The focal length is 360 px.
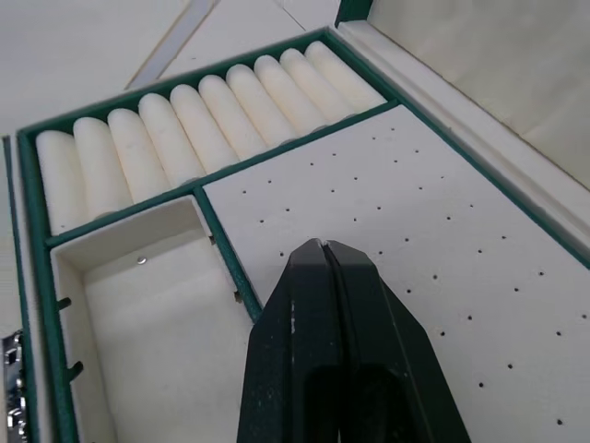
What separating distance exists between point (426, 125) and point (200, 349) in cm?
11.7

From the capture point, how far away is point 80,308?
117mm

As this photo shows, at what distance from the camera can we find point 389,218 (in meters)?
0.118

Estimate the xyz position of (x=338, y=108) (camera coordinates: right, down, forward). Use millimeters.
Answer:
(19, -47, 151)

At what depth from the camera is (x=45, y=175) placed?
0.135 meters

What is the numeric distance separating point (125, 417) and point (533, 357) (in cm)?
11.4

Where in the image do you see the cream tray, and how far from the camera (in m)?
(415, 212), 0.119 m

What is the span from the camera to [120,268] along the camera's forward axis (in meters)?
0.130

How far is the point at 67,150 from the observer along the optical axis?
0.470ft

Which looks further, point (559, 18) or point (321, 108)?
point (321, 108)

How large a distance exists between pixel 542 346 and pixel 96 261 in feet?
0.467

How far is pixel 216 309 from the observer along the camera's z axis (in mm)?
120

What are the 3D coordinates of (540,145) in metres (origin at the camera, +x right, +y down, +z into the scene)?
(0.093, -0.028, 0.134)

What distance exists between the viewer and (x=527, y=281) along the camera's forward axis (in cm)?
10.4

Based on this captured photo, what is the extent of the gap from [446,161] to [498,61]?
4.8 cm

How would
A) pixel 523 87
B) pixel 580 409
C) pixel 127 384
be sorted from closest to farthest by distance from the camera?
pixel 580 409
pixel 127 384
pixel 523 87

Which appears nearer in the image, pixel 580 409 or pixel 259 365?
pixel 259 365

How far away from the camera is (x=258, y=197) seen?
12.4 cm
